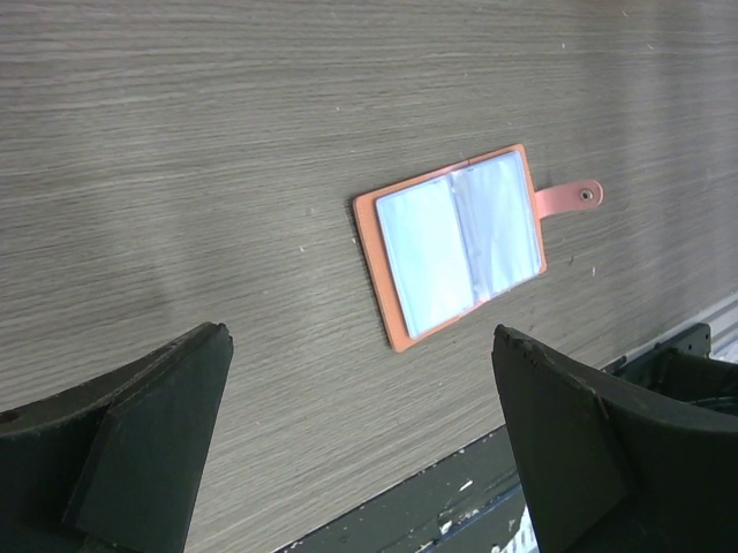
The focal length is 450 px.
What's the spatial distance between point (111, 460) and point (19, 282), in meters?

0.158 m

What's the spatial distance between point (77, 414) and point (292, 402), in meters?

0.197 m

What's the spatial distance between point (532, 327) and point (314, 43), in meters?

0.266 m

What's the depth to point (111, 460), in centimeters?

8.0 cm

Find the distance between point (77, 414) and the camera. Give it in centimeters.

7.5 cm

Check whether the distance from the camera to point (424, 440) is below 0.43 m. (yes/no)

Yes

